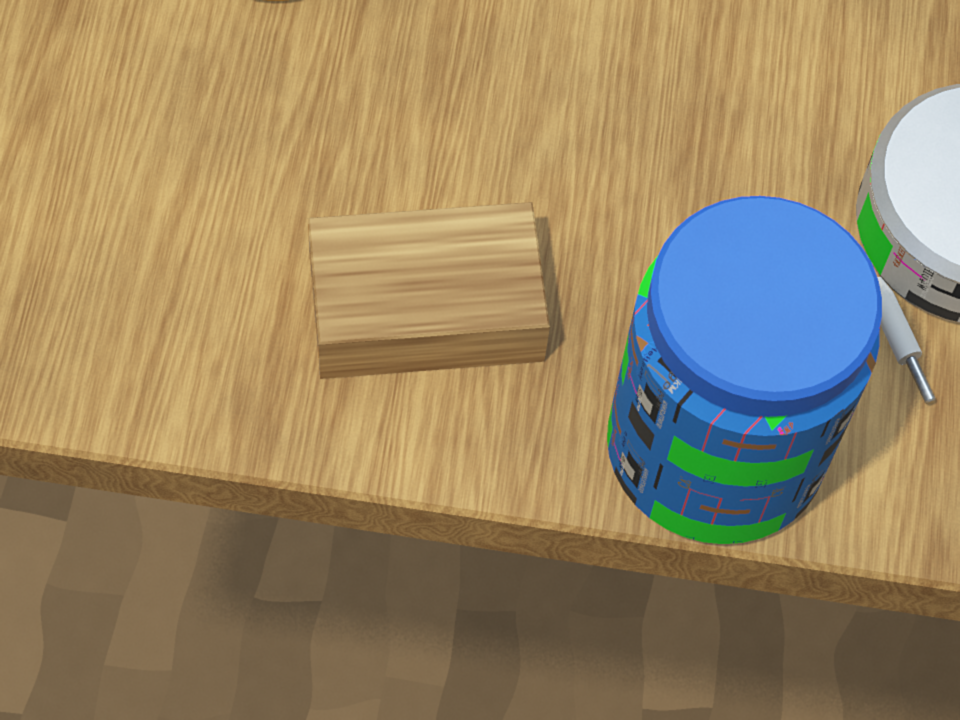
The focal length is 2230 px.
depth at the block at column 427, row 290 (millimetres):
761
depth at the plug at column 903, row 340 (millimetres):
782
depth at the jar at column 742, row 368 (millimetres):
657
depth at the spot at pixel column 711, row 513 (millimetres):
726
